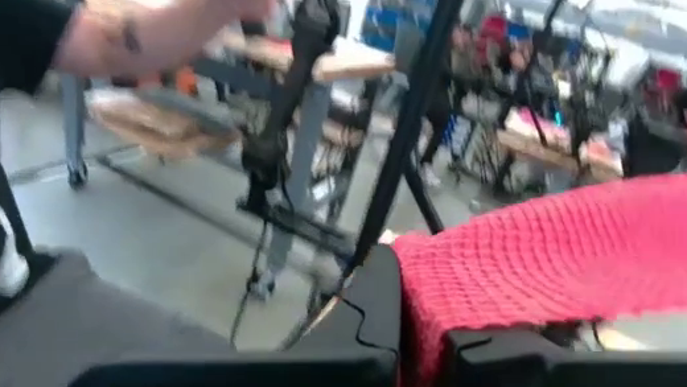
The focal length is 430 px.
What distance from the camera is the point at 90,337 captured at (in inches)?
22.34

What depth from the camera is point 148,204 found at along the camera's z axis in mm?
2230

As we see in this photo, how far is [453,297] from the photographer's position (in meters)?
0.074

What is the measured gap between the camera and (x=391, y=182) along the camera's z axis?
73.0 centimetres

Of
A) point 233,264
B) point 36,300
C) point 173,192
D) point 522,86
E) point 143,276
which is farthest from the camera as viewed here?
point 522,86

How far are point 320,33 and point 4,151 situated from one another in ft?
7.920

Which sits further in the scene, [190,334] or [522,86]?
[522,86]

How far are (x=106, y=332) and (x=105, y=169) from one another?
83.25 inches

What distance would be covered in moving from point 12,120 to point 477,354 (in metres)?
3.318

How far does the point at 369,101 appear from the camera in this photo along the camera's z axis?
6.444 feet

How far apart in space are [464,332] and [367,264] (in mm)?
31

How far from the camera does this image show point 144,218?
6.914 feet

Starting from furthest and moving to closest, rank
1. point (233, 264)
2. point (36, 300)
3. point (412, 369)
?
point (233, 264) → point (36, 300) → point (412, 369)

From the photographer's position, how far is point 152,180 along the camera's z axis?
2.442 m

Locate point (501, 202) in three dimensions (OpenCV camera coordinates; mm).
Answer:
(1286, 75, 3458)

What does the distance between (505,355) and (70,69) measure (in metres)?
0.687

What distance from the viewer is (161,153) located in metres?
1.855

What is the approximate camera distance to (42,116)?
277.1cm

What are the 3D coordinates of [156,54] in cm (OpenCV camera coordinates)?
(-25.7, -19.1, 59.4)

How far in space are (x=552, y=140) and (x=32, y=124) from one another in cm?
302.3

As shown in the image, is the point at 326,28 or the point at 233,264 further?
the point at 233,264

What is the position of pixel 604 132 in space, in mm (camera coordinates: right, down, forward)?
(1433, -333, 2312)

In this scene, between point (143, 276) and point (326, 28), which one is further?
point (143, 276)
